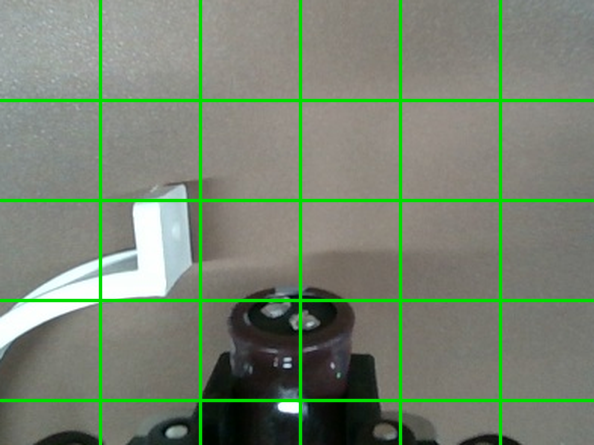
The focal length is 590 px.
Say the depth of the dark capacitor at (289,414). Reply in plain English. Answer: 13.5 centimetres from the camera.
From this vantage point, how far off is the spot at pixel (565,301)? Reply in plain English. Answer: The depth is 17.6 centimetres.
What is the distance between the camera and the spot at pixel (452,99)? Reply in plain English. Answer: Close to 15.9 centimetres.
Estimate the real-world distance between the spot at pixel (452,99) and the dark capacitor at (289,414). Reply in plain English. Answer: About 9.3 centimetres.
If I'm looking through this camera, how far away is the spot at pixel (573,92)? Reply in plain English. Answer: Approximately 15.7 centimetres.
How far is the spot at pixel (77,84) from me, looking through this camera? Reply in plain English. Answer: It's roughly 16.4 centimetres from the lens.
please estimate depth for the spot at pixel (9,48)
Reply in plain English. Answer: I'd say 16.2 centimetres.
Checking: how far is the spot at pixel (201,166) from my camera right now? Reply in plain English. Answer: Maybe 16.9 centimetres.
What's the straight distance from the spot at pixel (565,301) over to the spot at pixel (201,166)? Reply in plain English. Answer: It's about 11.7 centimetres.
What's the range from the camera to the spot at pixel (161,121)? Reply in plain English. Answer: About 16.6 centimetres.
